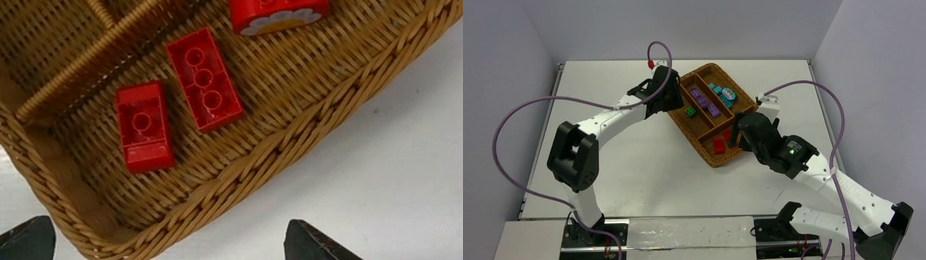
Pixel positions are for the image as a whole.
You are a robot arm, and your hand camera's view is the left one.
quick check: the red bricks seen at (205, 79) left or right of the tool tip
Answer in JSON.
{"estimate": "right"}
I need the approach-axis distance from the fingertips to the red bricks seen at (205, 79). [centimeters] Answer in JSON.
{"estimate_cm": 17.7}
